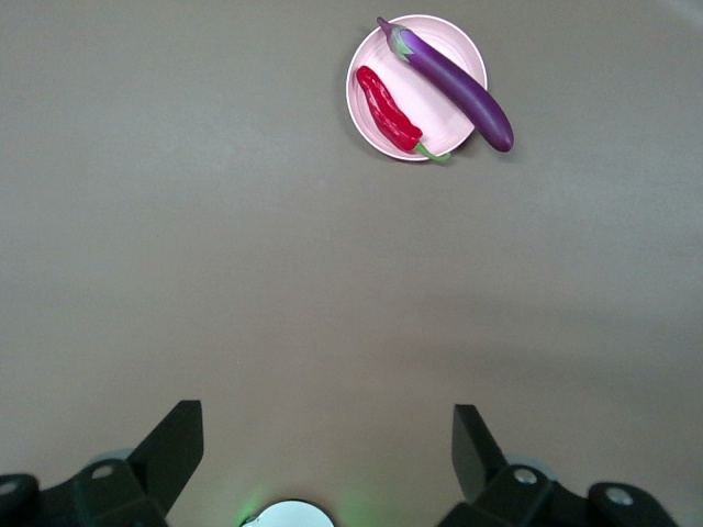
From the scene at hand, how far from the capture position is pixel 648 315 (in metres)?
0.660

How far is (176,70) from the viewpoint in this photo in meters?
0.627

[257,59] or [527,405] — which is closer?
[257,59]

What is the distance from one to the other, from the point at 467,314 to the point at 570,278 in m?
0.168

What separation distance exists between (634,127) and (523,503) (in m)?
0.701

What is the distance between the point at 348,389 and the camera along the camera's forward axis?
2.245 ft

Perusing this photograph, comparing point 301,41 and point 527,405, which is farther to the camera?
point 527,405

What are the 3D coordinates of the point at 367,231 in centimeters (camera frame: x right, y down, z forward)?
(1.9, -5.7, 65.3)

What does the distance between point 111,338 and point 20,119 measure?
0.360m

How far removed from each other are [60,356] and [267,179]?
0.446 m

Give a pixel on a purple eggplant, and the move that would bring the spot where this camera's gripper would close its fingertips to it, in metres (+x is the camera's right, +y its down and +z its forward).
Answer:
(453,86), offset (0.146, -0.314, 0.421)

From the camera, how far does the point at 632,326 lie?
663 millimetres

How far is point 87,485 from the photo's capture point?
9.9cm

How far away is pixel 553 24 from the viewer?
611 millimetres

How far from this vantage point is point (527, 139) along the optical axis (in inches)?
24.86

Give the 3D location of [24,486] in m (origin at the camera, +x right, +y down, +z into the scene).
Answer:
(-0.076, 0.050, 0.097)

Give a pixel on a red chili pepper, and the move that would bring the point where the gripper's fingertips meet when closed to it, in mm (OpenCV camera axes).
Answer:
(388, 107), offset (57, -291, 438)

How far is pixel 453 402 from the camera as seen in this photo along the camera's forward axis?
68.4cm
